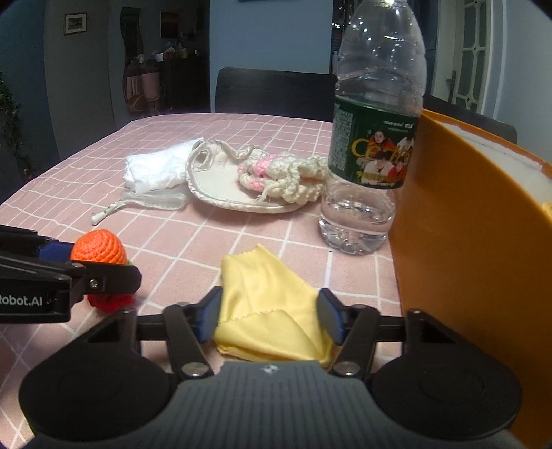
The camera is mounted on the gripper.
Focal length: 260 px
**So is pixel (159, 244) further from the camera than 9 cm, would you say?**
yep

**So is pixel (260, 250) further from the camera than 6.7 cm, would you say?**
yep

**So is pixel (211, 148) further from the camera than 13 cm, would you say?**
yep

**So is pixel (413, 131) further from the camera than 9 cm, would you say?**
yep

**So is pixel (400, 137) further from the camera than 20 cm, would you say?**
nope

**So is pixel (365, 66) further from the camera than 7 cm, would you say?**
yep

